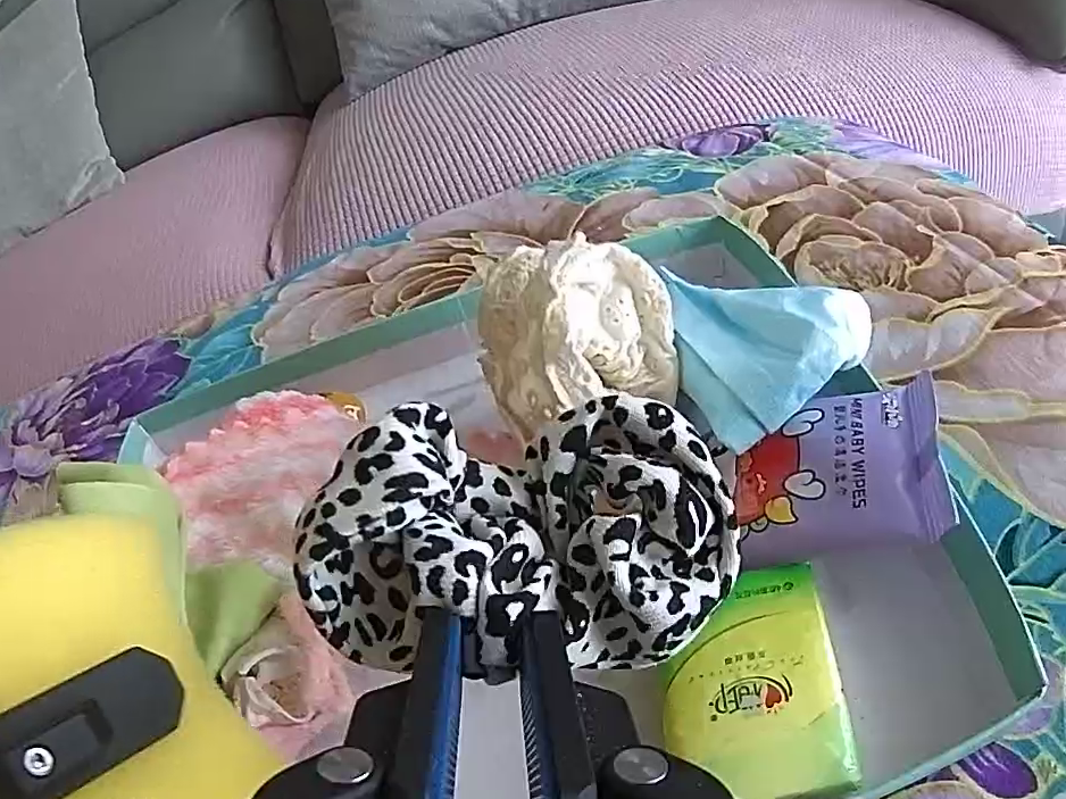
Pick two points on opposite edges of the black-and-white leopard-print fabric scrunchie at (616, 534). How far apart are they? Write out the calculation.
Real size ≈ 8.6 cm
Edge pixels: (295, 545), (734, 526)
Apparent size = sqrt((734 - 295)^2 + (545 - 526)^2) = 439 px
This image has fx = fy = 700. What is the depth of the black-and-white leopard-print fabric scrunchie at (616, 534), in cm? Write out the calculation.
Depth = focal length * real size / apparent size = 700 * 8.6 / 439 = 13.7 cm
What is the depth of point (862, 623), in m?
0.176
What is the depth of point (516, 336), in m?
0.199
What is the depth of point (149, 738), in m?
0.121
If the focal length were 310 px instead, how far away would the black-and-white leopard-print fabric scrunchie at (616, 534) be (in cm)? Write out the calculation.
Depth = focal length * real size / apparent size = 310 * 8.6 / 439 = 6.1 cm
